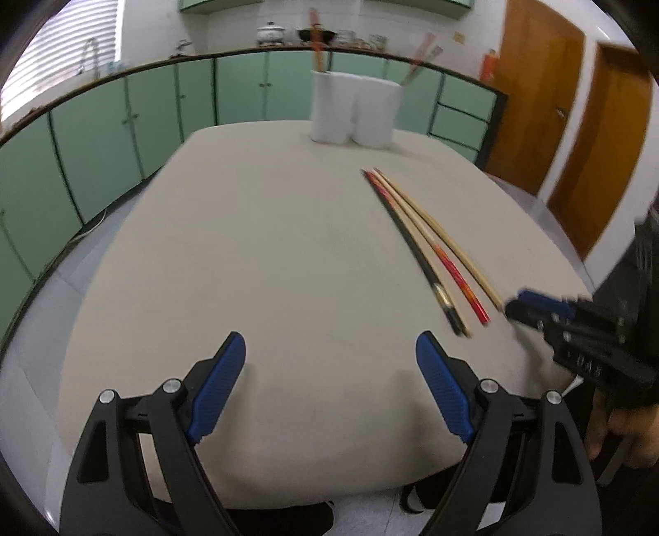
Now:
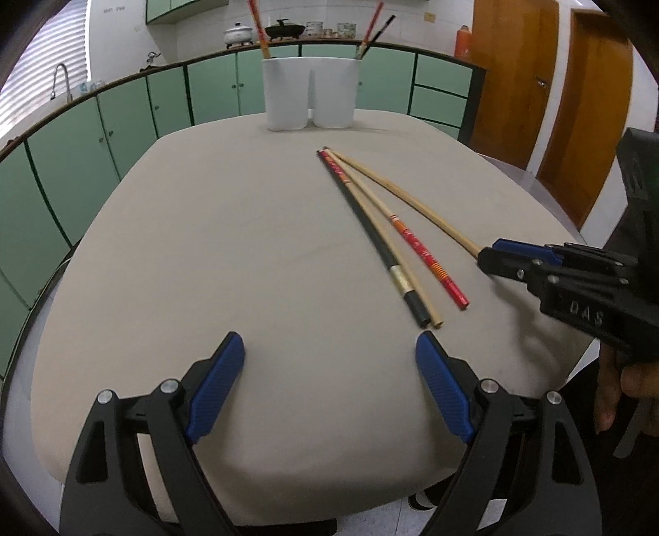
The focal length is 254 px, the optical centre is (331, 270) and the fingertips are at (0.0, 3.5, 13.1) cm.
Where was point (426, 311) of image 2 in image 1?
[462, 323]
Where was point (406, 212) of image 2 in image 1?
[443, 240]
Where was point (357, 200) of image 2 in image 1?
[405, 225]
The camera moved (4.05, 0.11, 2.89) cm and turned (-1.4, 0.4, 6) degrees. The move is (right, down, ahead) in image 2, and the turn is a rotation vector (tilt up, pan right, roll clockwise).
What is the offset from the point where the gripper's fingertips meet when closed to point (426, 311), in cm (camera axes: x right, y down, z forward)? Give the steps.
Match in image 1: (462, 323)
Lens distortion: too large to triangulate
Estimated depth ~ 12.7 cm
Right of the camera ~ 5.1 cm
Down from the camera ~ 2.2 cm
From the fingertips = (right, down, depth) - fingertips = (5.1, 2.2, 12.7) - (0.0, 3.5, 13.1) = (5.1, -1.3, -0.4) cm
Between the fingers? no
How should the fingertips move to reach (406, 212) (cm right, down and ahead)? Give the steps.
Match in image 1: (443, 240)
Lens distortion: too large to triangulate
Estimated depth ~ 20.0 cm
Right of the camera ~ 6.2 cm
Down from the camera ~ -4.8 cm
From the fingertips = (right, down, depth) - fingertips = (6.2, -4.8, 20.0) - (0.0, 3.5, 13.1) = (6.2, -8.3, 6.9) cm
Between the fingers? no
